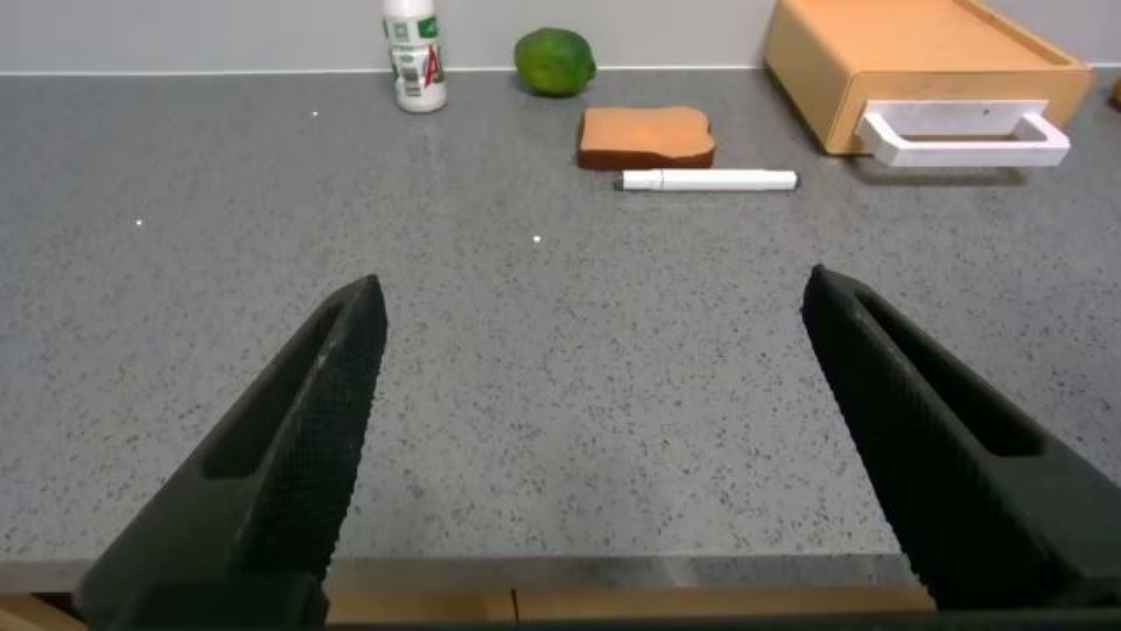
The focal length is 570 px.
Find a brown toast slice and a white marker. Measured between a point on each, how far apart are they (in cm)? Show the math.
Brown toast slice: pixel (633, 137), depth ≈ 49.0 cm
White marker: pixel (697, 181), depth ≈ 46.1 cm
Difference in the image plane ≈ 6.6 cm
Depth difference = 49.0 − 46.1 = 2.9 cm
Total distance = √(difference in the image plane² + depth difference²) = √(6.6² + 2.9²) = 7.2 cm
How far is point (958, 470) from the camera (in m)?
0.074
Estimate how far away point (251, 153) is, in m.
0.521
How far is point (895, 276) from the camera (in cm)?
39.4
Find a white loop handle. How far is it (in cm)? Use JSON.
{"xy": [1013, 120], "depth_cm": 47.3}
